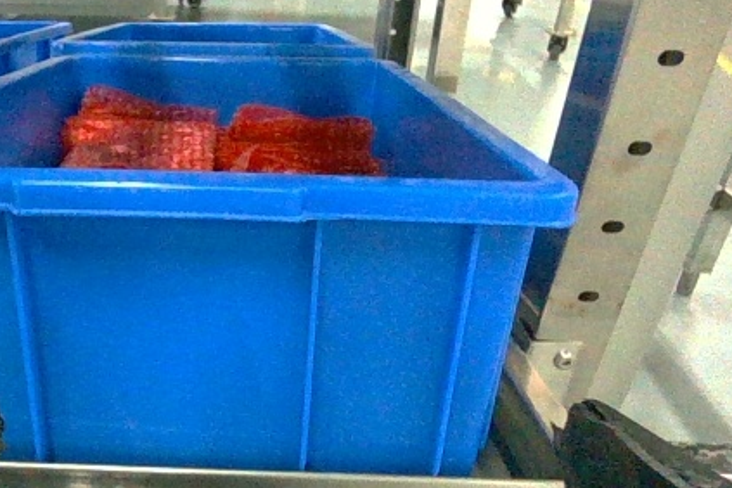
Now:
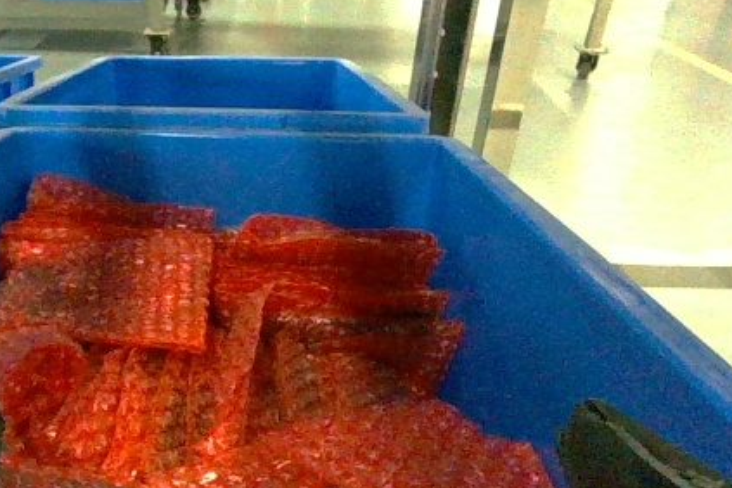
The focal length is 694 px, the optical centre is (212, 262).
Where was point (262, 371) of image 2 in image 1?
hidden
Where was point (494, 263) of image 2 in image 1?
[402, 125]
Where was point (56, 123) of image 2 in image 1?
[101, 52]
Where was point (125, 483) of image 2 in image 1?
hidden
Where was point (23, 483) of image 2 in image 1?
hidden
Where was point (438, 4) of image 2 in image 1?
out of view
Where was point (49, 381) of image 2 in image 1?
hidden
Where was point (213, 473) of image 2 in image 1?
hidden
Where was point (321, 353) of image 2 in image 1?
hidden
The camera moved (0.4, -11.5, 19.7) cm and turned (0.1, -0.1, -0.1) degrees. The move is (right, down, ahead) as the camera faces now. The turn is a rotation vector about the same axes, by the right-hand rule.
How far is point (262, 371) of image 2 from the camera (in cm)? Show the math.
In image 1: hidden, so can't triangulate
Estimated depth ≈ 39.6 cm
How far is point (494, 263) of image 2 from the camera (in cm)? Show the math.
In image 1: (402, 125)
Lens distortion: small
Without the rotation = (402, 125) rotated by (-0.1, 0.1, 0.1) degrees = (403, 127)
Parallax in y = 127 - 263 = -136 px
Pixels from centre = 127 - 262 = -135 px
Depth = (focal length × move down - pixels from centre × move ahead) / parallax = (694 × (-11.5) - (-135) × 19.7) / (-136) = (-7981 - (-2659.5)) / (-136) = -5321.5 / (-136) = 39.1 cm
